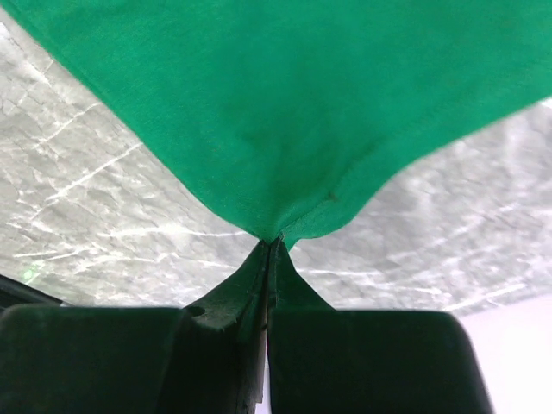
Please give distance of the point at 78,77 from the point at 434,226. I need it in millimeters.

roughly 200 millimeters

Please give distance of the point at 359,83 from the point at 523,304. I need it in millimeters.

roughly 316 millimeters

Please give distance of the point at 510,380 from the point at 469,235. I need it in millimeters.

roughly 188 millimeters

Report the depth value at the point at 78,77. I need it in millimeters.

roughly 119 millimeters

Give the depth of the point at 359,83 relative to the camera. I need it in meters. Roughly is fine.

roughly 0.13 meters

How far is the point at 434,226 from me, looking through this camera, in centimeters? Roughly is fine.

roughly 21 centimeters

